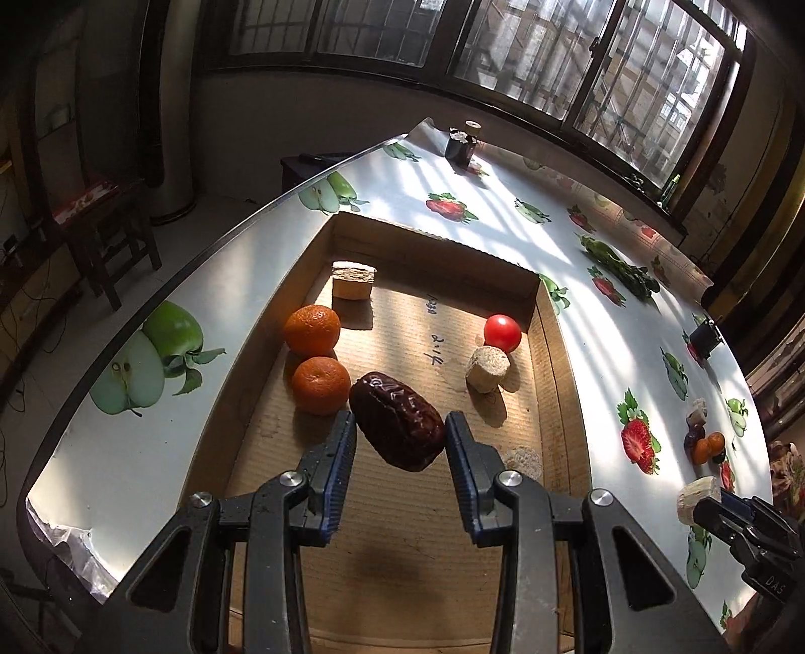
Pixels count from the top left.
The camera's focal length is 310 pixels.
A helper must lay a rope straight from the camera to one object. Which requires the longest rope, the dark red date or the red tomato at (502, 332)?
The red tomato
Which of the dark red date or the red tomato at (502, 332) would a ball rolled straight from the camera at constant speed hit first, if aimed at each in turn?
The dark red date
